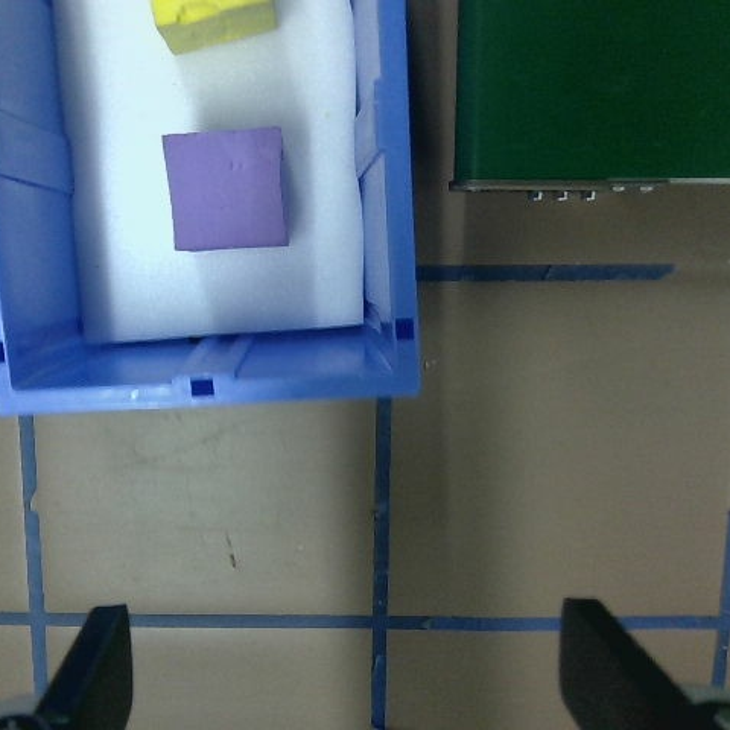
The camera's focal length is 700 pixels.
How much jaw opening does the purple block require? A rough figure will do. approx. 0.05m
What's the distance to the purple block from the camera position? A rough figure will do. approx. 0.32m
